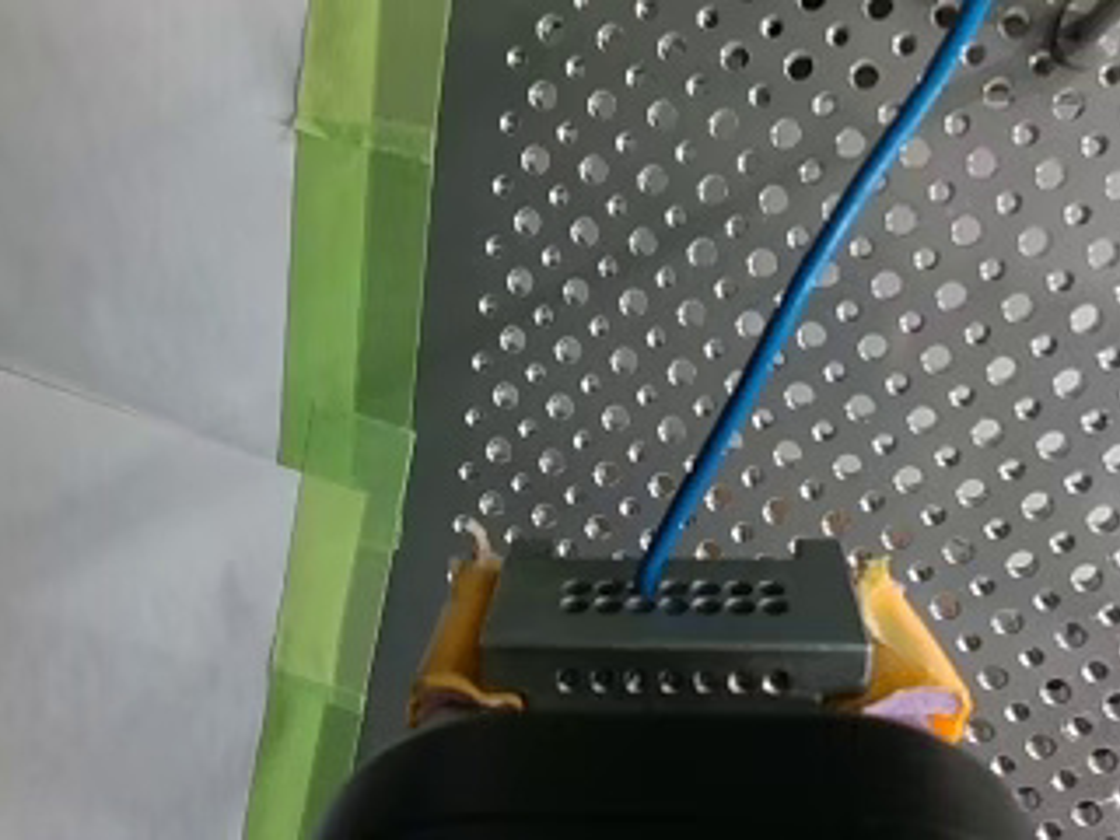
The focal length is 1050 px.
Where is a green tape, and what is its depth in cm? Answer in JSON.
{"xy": [372, 43], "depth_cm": 34.9}
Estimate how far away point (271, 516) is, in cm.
39.7
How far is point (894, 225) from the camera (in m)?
0.33
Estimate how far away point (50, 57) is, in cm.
37.8
